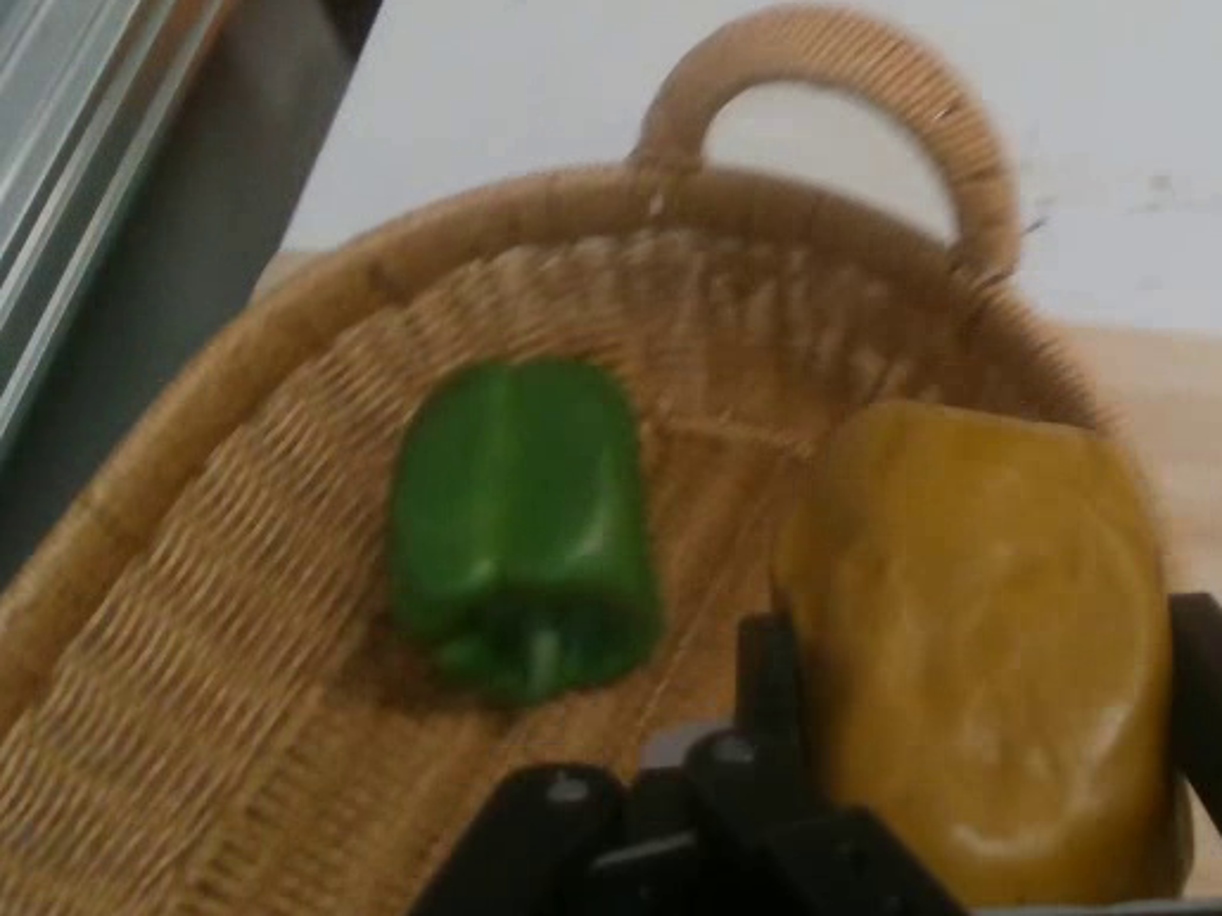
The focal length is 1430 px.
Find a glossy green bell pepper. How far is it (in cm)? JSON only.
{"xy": [523, 520], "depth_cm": 34.5}
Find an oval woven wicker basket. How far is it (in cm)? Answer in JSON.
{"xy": [221, 658], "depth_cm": 38.0}
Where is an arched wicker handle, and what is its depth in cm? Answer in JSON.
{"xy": [824, 72], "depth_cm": 34.8}
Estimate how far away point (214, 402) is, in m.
0.373
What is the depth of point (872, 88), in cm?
34.6
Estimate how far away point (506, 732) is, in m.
0.381
